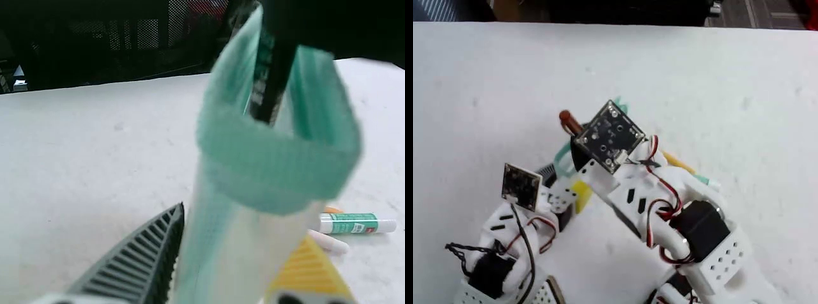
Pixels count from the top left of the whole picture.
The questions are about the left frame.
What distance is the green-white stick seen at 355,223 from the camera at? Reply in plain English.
The camera is 289 millimeters from the green-white stick seen at 355,223.
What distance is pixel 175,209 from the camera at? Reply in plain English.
The camera is 130 millimeters from pixel 175,209.
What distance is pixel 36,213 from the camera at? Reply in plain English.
The camera is 297 millimeters from pixel 36,213.
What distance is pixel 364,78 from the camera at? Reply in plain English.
The camera is 563 millimeters from pixel 364,78.
